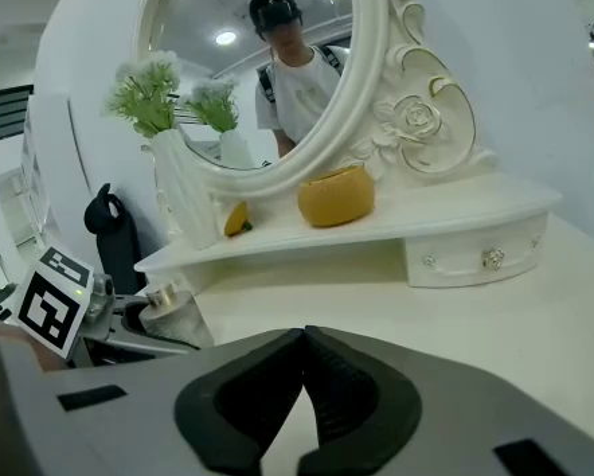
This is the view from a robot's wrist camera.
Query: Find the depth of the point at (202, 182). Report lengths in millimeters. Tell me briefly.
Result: The point at (202, 182) appears at a camera distance of 324 millimeters.
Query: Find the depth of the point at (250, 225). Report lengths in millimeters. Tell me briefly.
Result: The point at (250, 225) appears at a camera distance of 354 millimeters.
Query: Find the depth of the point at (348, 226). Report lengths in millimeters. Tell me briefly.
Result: The point at (348, 226) appears at a camera distance of 224 millimeters.
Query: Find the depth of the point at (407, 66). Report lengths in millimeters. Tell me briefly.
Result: The point at (407, 66) appears at a camera distance of 194 millimeters.
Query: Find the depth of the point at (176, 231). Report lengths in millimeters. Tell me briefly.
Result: The point at (176, 231) appears at a camera distance of 481 millimeters.
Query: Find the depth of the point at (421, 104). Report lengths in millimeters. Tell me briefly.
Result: The point at (421, 104) appears at a camera distance of 205 millimeters.
